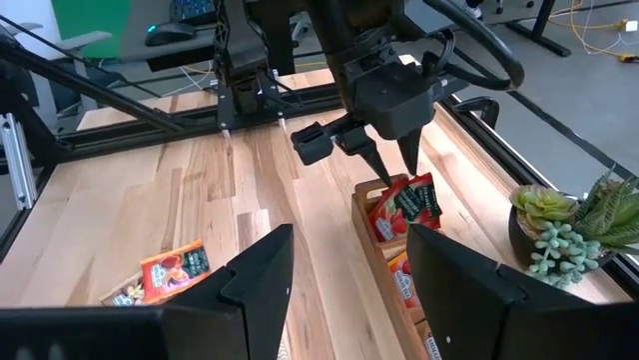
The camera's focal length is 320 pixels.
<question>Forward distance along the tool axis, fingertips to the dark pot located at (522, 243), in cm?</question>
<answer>About 20.6cm.</answer>
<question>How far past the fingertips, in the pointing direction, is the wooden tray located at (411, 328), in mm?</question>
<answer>About 127mm.</answer>
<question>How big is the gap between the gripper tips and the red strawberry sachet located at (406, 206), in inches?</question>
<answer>About 10.1in.</answer>
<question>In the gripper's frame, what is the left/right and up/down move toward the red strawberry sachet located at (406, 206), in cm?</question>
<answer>Right by 7.7cm, down by 9.6cm.</answer>
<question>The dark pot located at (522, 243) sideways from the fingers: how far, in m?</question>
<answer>Right by 0.202m.</answer>
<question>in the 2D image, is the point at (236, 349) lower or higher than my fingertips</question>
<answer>Lower.</answer>
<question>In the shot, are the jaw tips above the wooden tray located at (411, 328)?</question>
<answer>Yes.</answer>
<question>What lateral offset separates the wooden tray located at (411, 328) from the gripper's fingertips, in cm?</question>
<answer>Right by 6.6cm.</answer>
